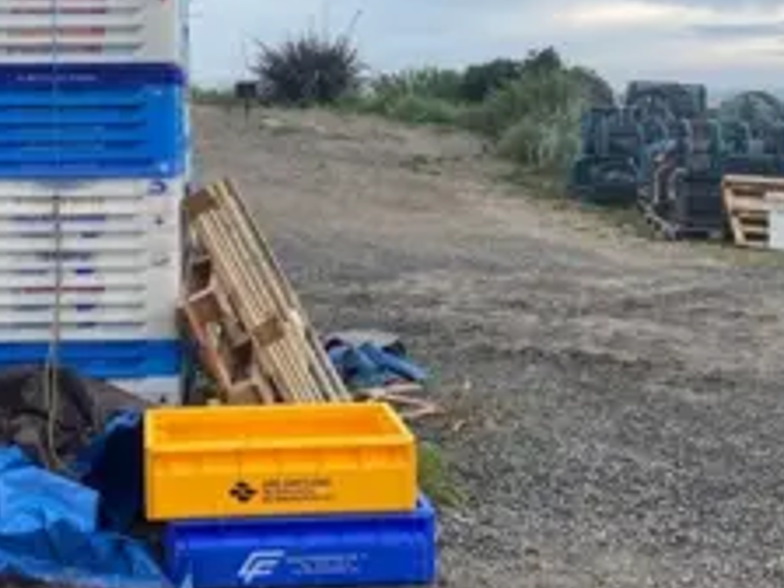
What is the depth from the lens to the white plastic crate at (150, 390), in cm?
566.0
